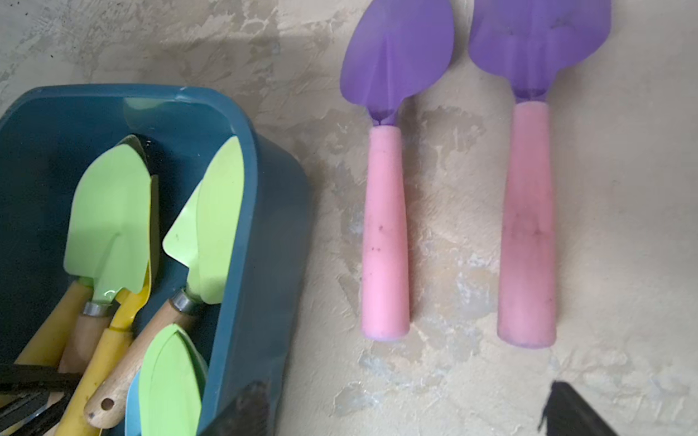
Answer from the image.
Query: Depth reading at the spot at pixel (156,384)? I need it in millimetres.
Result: About 240 mm.
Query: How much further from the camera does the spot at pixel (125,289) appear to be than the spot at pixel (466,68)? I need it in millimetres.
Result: About 94 mm.
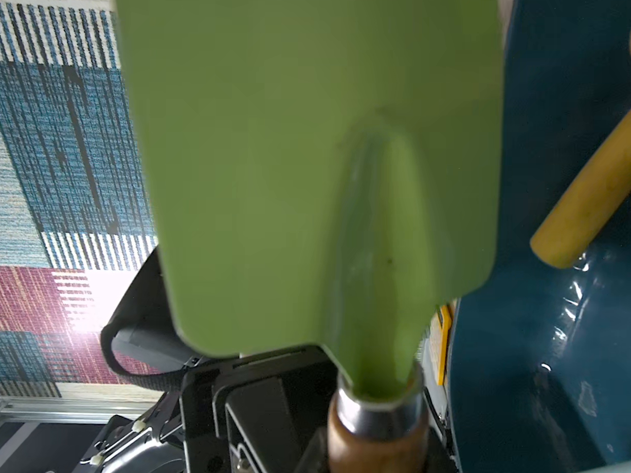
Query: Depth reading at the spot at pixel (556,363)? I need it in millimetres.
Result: About 214 mm.
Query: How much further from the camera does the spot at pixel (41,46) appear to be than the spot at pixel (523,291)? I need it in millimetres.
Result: About 368 mm.
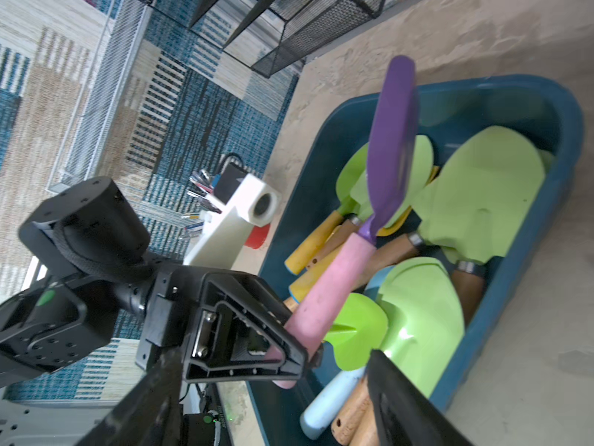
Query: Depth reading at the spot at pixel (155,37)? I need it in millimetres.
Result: About 525 mm.
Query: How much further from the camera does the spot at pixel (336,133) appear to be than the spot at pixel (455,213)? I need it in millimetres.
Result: About 108 mm.
